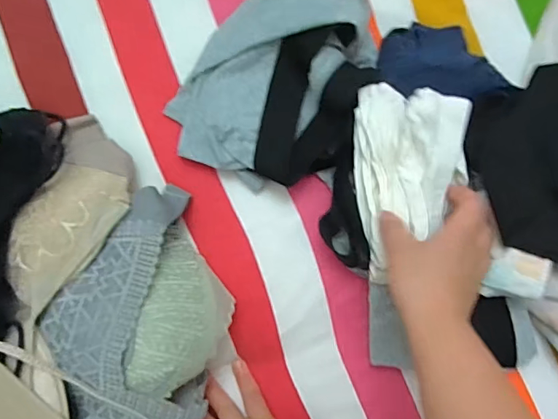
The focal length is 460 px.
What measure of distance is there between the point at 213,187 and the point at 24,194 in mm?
156

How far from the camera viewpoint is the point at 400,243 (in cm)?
35.7

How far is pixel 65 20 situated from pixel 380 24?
313 mm

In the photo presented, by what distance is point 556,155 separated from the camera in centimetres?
38.2

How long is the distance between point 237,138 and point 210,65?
0.247 feet

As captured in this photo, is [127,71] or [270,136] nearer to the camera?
[270,136]

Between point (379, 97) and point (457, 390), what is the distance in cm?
24.6

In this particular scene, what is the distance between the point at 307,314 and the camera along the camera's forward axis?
447mm

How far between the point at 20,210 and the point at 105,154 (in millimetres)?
87

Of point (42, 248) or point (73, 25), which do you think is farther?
point (73, 25)

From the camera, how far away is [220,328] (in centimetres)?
41.4

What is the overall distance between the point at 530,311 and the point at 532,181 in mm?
130

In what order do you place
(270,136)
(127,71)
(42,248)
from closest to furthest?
1. (42,248)
2. (270,136)
3. (127,71)

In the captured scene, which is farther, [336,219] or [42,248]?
[336,219]

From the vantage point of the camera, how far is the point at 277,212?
1.465 feet

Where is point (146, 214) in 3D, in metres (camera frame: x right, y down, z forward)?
(-0.112, 0.005, 0.401)

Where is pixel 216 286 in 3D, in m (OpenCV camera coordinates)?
(-0.056, 0.070, 0.424)

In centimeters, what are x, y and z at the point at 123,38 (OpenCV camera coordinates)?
(-15.2, -16.9, 46.7)

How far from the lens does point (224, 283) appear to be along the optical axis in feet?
1.444

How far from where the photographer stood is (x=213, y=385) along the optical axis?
467 millimetres

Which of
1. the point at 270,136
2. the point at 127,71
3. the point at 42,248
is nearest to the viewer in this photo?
the point at 42,248

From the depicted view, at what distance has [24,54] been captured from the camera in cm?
46.3

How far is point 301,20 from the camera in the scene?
0.388 m
